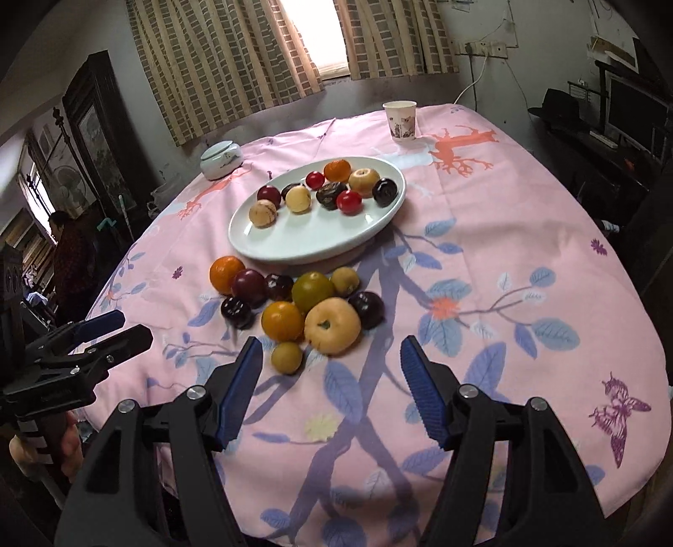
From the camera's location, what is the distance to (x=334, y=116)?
110.6cm

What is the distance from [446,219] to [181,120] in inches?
60.02

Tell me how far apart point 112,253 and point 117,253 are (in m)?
0.048

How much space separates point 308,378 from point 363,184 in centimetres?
25.7

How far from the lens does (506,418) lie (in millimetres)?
62

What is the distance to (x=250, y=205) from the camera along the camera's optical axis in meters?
0.398

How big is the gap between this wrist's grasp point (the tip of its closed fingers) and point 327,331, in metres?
0.070

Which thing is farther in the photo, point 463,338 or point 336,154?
point 336,154

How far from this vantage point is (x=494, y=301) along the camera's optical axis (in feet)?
0.631

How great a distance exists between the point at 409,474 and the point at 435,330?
0.381 ft

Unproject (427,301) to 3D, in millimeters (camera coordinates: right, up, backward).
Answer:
(84, -24, -219)

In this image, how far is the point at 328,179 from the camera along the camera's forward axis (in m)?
0.399

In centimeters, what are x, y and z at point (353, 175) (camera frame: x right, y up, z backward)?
(2.9, 14.1, -34.8)

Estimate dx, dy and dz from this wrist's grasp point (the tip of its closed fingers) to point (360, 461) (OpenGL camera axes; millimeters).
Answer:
(16, -80, -2)

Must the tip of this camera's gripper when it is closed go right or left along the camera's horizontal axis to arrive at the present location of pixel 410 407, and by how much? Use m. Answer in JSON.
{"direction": "right", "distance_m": 0.054}

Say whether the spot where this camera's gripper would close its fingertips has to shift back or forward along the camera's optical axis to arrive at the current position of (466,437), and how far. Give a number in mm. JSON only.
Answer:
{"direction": "back", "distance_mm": 76}

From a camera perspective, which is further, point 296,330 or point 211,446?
point 296,330

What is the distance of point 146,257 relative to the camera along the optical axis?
1.486 feet

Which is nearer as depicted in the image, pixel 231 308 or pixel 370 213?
pixel 231 308

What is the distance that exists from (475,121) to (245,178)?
57.7 cm

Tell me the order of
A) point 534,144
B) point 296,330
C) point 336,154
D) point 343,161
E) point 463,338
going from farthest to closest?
point 534,144
point 336,154
point 343,161
point 296,330
point 463,338

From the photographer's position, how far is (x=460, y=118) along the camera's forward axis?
49.9 centimetres

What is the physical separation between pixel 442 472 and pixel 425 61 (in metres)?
1.207

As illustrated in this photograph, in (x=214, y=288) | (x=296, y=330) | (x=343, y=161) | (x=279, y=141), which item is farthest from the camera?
(x=279, y=141)

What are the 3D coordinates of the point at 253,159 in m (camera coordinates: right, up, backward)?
(-0.231, 0.336, -0.676)

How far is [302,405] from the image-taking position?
0.183 metres

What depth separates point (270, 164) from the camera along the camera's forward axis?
59.2cm
